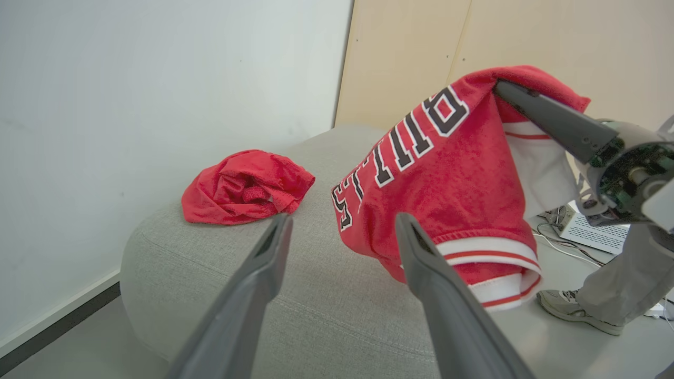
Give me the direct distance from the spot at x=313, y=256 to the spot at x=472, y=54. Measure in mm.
About 1429 millimeters, straight-line.
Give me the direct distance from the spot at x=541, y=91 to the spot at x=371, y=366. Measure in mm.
About 302 millimeters, straight-line.
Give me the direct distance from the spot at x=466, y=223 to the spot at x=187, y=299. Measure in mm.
About 353 millimeters, straight-line.
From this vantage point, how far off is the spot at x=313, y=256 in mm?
That's 358 millimeters.
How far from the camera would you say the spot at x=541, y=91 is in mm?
165 millimeters from the camera.
